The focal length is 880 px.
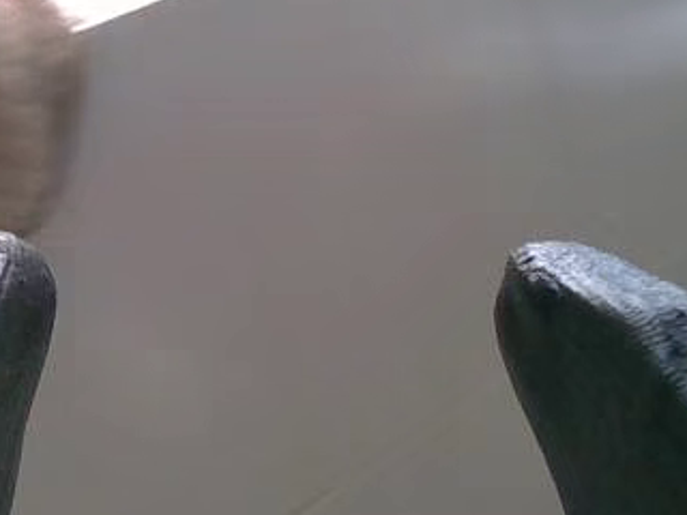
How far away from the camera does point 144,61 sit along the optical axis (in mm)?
334

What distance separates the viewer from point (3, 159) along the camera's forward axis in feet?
0.96

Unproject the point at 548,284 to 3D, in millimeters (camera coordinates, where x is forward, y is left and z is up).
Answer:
(94, -21, -3)

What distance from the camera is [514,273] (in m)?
0.10

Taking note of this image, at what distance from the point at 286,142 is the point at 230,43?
1.96 inches

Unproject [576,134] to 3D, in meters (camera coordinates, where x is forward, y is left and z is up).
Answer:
(0.477, -0.121, 0.065)

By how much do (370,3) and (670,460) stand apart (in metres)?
0.34

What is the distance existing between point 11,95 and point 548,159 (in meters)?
0.28

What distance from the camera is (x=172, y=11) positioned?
338mm

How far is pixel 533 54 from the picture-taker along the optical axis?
452 millimetres

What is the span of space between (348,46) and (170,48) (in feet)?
0.29

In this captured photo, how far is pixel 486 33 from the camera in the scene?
43.3 cm

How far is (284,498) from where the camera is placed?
1.338 ft

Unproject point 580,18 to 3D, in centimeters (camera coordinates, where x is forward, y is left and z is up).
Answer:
(46.6, -12.2, 12.5)

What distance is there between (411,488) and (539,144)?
0.606 ft

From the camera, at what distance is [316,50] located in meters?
0.38

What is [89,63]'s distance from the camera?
0.32 m

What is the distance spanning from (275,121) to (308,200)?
0.04 meters
